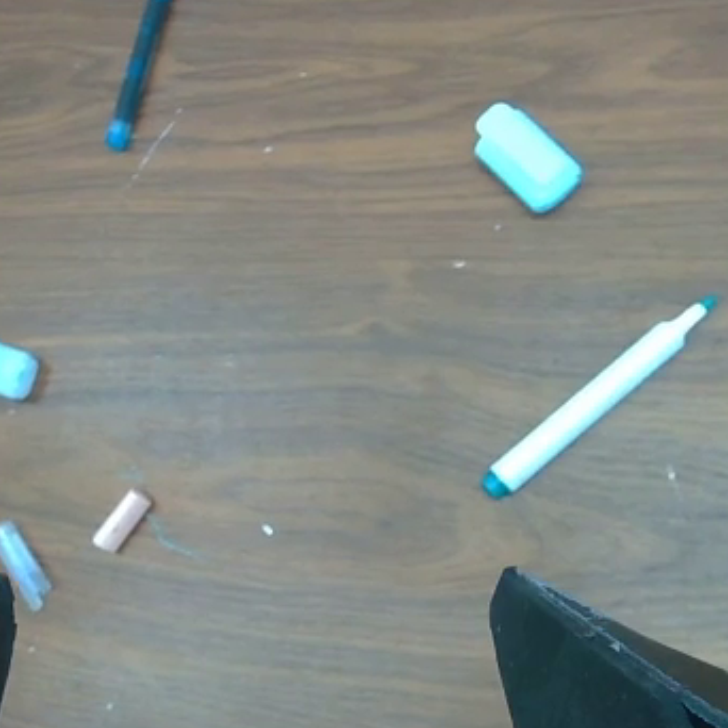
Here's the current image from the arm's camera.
depth from camera for the white pen near (654, 350)
Report lengths in millimetres.
319 mm

What's the span of the light blue cap near (518, 150) along its longest direction? Report lengths in millimetres.
48 mm

Distance of the white pen near (654, 350) relative to the light blue cap near (518, 150)? Report lengths in millimetres.
96 mm

